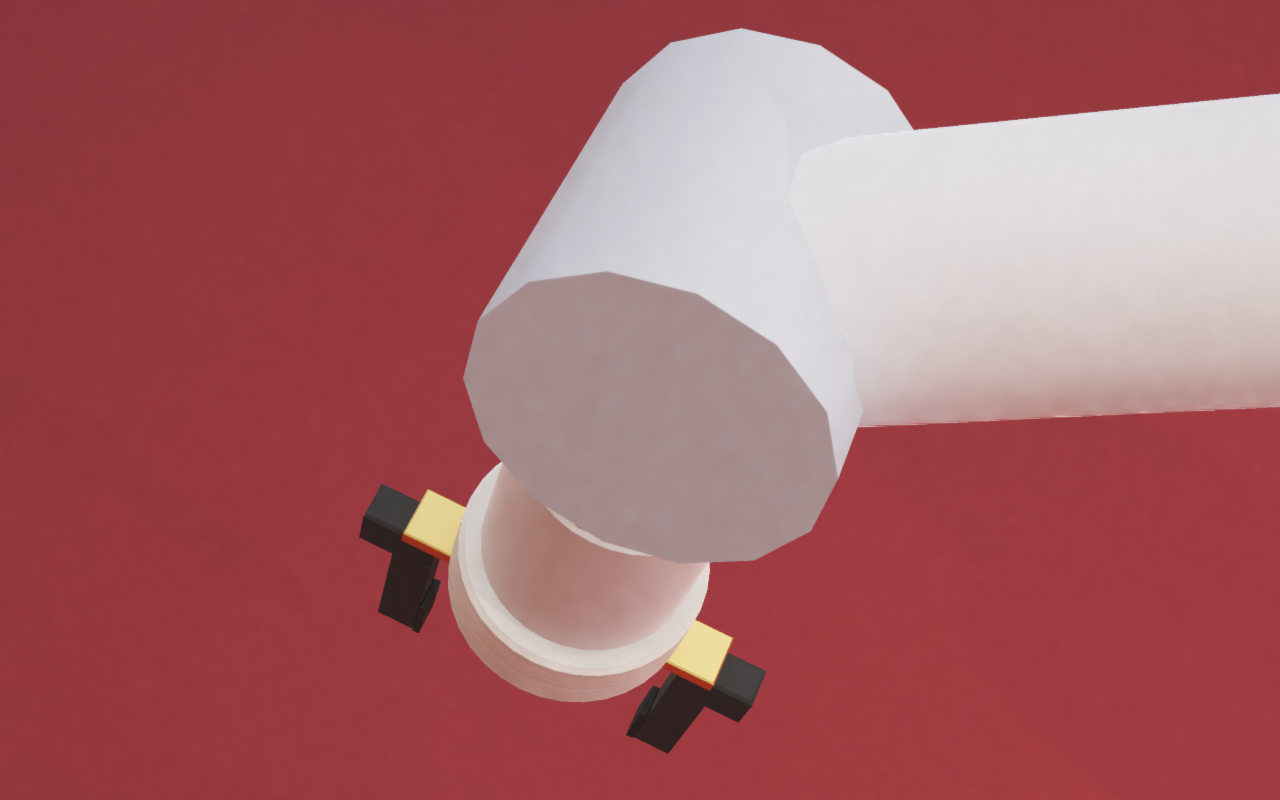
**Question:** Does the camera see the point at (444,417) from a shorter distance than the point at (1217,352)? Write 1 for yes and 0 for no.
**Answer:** 0

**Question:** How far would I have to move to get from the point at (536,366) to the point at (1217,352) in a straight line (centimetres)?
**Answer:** 12.9 centimetres.

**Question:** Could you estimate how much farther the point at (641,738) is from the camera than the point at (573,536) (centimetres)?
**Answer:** 15.6 centimetres.

